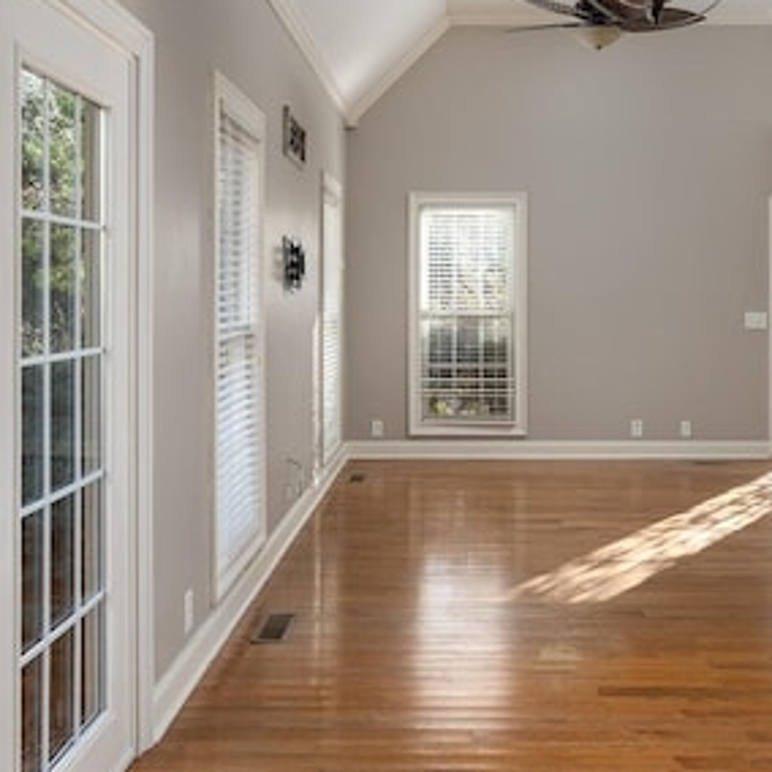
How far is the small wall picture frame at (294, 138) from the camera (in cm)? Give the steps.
Edges: (293, 110), (293, 161)
Physical size ≈ 28.1 cm
Size in the image = 161 − 110 = 51 px
Focal length ≈ 950 px
Distance = focal length × physical size / size in the image = 950 × 28.1 / 51 = 523.4 cm
